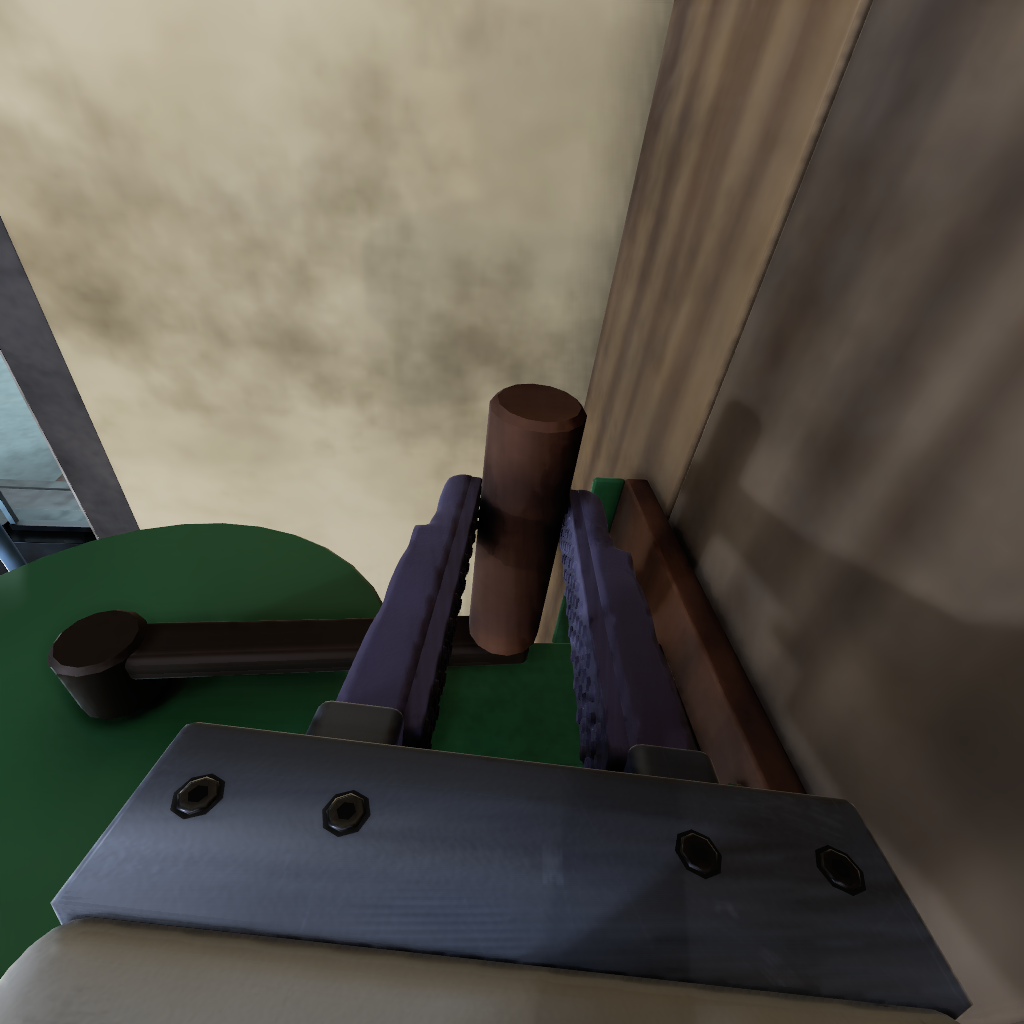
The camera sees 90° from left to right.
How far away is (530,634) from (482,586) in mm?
29

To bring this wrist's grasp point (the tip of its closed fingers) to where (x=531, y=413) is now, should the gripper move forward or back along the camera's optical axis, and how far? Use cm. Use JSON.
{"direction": "back", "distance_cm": 3.7}

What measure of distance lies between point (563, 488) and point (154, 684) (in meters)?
0.166

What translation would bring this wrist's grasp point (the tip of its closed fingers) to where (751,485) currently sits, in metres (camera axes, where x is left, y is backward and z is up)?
(-0.095, -0.039, 0.009)

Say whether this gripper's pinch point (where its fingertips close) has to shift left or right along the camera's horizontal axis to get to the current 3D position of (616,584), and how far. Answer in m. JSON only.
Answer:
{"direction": "right", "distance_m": 0.021}

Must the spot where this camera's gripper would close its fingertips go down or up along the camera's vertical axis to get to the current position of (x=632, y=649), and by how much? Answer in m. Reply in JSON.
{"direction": "down", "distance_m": 0.028}

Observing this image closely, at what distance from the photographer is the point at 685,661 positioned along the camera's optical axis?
226 millimetres

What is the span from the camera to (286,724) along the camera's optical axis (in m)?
0.187

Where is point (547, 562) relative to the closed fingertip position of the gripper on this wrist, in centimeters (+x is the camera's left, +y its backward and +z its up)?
(-0.8, 0.6, -1.8)

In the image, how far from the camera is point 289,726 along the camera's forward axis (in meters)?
0.187

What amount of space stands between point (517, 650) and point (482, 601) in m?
0.027

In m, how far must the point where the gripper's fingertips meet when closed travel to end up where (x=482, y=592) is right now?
0.032

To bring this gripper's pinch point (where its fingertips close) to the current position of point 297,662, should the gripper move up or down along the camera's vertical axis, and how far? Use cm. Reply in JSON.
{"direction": "down", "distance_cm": 5.6}

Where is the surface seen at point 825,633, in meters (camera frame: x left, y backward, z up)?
(-0.102, -0.165, -0.040)

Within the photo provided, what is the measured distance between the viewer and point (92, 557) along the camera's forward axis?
0.784ft

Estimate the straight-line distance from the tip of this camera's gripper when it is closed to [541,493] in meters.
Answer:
0.028

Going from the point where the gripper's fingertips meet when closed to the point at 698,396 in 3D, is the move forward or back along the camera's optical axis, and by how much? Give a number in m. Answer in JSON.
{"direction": "forward", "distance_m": 0.085}

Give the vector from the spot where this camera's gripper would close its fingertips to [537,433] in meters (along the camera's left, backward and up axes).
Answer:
(-0.003, 0.040, 0.018)

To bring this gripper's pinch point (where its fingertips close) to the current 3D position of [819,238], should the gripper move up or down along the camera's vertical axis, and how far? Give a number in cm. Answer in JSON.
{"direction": "up", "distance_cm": 9.2}

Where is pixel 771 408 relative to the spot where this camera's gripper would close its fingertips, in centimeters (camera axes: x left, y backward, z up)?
(-9.8, -2.8, 3.8)
